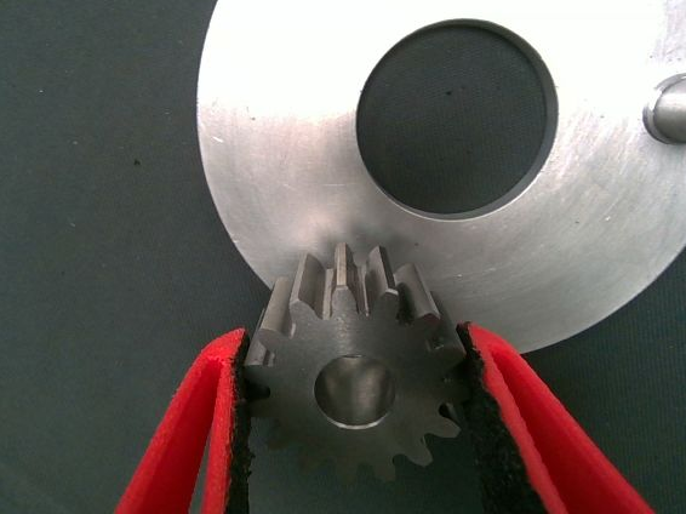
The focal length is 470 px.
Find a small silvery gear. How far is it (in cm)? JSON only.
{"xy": [350, 381], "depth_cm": 8.9}
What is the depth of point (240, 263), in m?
0.14
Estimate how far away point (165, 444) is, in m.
0.07
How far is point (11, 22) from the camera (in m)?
0.13
